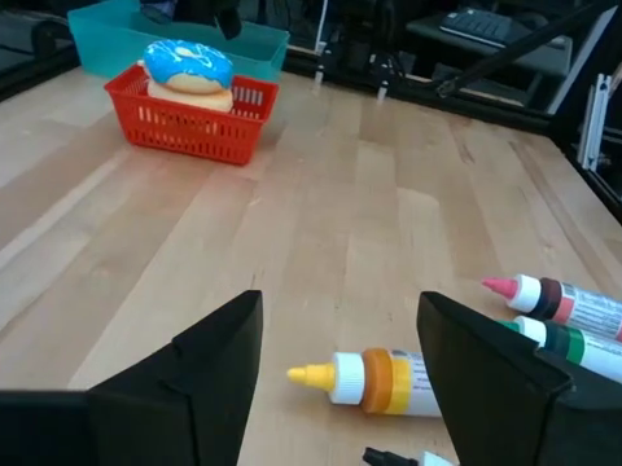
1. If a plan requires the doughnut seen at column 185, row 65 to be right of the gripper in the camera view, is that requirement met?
No.
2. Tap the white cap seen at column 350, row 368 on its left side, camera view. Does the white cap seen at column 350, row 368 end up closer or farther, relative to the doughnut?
Farther.
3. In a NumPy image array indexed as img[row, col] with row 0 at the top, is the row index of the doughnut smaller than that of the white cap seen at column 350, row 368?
Yes.
